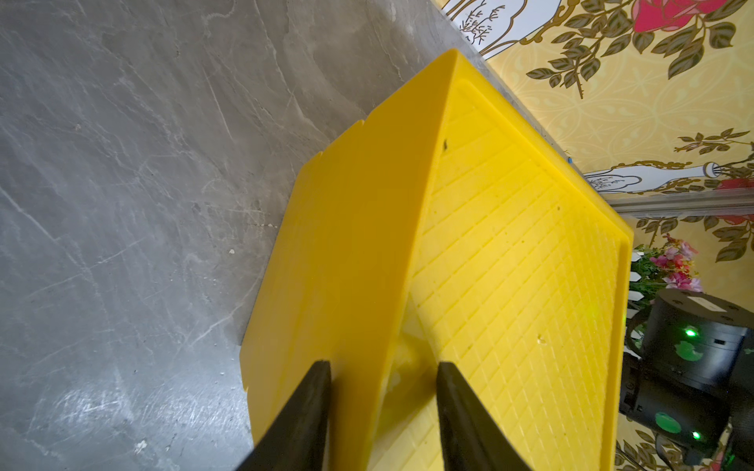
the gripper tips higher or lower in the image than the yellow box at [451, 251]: lower
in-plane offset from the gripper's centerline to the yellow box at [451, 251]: right by 1.1 inches, up by 1.3 inches
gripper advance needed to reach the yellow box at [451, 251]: 1.0 inches
